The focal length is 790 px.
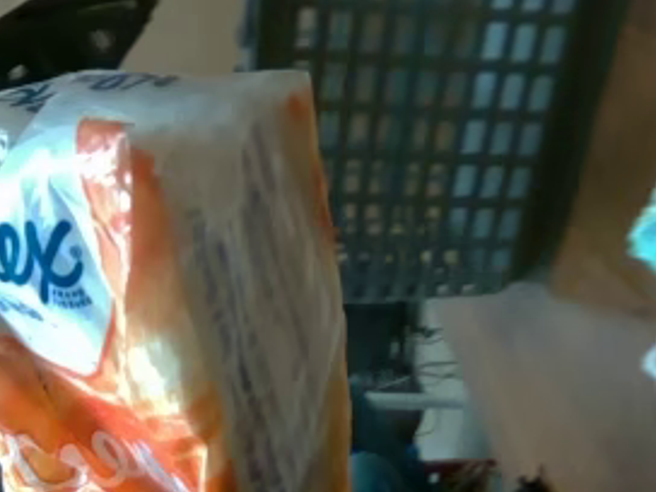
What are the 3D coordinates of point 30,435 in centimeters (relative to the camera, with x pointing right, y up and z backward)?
(-3.9, -2.5, -9.8)

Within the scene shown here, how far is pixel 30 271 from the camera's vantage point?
3.20 inches

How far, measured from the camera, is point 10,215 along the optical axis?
8.0 centimetres

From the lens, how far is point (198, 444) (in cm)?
8.1

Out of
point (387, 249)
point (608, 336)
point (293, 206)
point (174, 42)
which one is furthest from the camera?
point (174, 42)

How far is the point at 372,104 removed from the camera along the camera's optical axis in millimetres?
586

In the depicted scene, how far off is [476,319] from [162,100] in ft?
2.610

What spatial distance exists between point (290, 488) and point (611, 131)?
1.871ft

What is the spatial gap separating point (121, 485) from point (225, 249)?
1.44 inches

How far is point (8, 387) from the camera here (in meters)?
0.095

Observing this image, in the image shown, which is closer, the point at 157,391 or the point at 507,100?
the point at 157,391

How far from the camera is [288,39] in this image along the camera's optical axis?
21.63 inches

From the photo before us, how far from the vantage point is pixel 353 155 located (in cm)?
60.1

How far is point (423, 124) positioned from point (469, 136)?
0.039 m

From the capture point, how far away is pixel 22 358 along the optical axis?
0.093m

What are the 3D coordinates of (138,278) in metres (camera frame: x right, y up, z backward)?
(-0.019, -0.003, -0.077)

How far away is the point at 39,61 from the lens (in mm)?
370

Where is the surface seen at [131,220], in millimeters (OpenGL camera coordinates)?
(-19, 2, -75)

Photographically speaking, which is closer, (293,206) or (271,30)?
(293,206)

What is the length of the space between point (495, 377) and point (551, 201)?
209 mm

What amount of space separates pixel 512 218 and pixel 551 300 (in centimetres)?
8.4

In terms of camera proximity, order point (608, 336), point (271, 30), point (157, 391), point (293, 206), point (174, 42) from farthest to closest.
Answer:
point (174, 42) → point (608, 336) → point (271, 30) → point (293, 206) → point (157, 391)

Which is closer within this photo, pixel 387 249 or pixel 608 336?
pixel 608 336
